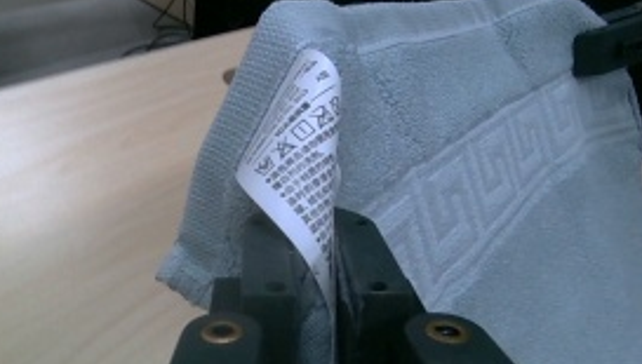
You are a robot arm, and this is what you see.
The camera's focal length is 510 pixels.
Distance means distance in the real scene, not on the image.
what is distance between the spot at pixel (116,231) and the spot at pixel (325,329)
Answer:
23.8 centimetres
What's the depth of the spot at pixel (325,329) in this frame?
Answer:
9.1 centimetres
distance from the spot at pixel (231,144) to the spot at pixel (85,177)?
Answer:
24.0 centimetres
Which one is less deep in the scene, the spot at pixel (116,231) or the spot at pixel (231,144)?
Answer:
the spot at pixel (231,144)
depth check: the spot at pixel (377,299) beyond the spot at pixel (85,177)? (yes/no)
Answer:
no
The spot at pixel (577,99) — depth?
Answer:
29.1 centimetres
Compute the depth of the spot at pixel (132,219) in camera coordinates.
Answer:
30.5 centimetres
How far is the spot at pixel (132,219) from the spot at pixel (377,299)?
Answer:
26.0 centimetres
